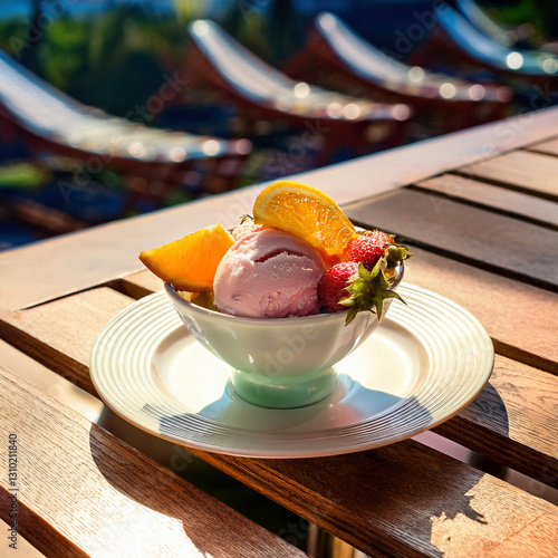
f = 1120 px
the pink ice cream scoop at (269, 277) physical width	56 mm
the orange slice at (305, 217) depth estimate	576 mm
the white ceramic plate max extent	195 mm
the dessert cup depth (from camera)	531 mm
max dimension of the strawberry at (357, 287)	36 mm
